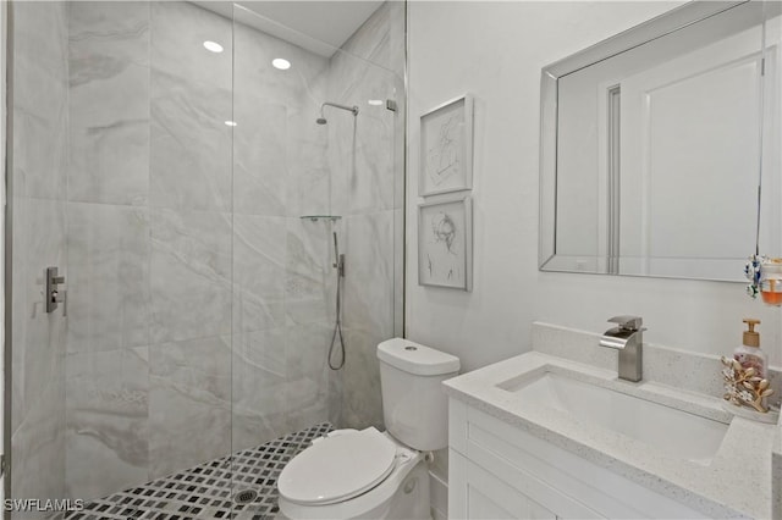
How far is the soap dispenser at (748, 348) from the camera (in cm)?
76.6
